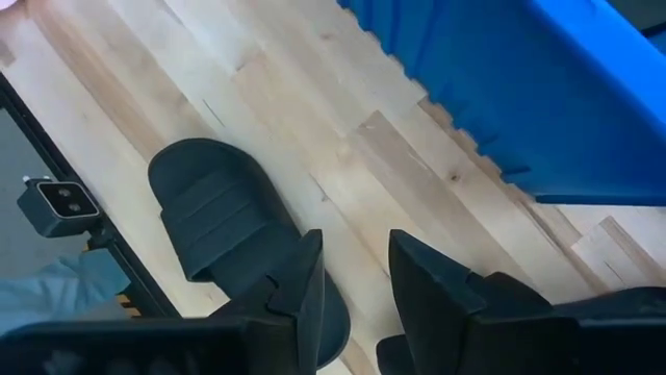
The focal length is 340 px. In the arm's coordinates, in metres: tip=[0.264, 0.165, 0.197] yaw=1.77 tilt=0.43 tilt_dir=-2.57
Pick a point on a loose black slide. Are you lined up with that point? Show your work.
Loose black slide: at (213, 225)
Spot straight below the gripper: (381, 214)
Gap right in the image ≈ -0.129 m
Gap up in the image ≈ -0.008 m
Image right, in the arm's axes = (cos(yaw), sin(yaw)) = (cos(1.77), sin(1.77)) = (-0.198, 0.980)
Image up, in the arm's axes = (-sin(yaw), cos(yaw)) = (-0.980, -0.198)
Move = gap right × image right + gap up × image up = -0.129 × (-0.198, 0.980) + (-0.008) × (-0.980, -0.198) = (0.033, -0.125) m
Goal = tip + move = (0.264, 0.165) + (0.033, -0.125) = (0.297, 0.040) m
Distance to move = √(0.033² + (-0.125)²) = 0.129 m
Lined up (within 0.02 m)? 0.129 ≥ 0.02, so no
